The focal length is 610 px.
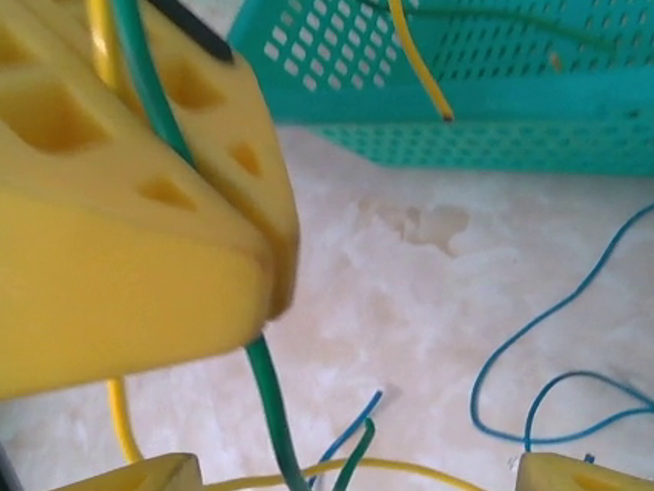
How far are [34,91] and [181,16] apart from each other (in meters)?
0.032

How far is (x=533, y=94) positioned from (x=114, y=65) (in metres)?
0.143

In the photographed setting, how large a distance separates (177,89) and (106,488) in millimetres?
55

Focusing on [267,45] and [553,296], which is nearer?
[553,296]

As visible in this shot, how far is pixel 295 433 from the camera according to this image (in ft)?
1.008

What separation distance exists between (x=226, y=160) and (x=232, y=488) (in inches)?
10.73

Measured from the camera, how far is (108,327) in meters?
0.068

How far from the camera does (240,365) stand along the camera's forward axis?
351mm

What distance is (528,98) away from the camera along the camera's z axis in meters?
0.183

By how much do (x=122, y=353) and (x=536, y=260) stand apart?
0.772 ft

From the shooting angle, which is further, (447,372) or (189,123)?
(447,372)

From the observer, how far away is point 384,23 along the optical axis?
367 mm

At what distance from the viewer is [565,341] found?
0.248m

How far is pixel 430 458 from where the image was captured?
0.259m

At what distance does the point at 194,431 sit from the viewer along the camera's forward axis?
0.348 m

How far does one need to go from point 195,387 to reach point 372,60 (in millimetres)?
222

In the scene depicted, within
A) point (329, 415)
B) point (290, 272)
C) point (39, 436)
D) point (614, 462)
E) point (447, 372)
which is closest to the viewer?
point (290, 272)

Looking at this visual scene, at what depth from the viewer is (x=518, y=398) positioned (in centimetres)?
24.9

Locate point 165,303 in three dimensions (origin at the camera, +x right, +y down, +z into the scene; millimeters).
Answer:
(-18, 6, 68)

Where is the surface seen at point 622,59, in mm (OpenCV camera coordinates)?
(146, -92, 290)

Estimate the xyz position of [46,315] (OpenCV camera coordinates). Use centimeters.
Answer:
(-3.0, 0.7, 6.5)

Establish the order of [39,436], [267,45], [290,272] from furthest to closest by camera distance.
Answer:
1. [39,436]
2. [267,45]
3. [290,272]

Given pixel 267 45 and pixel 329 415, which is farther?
pixel 267 45
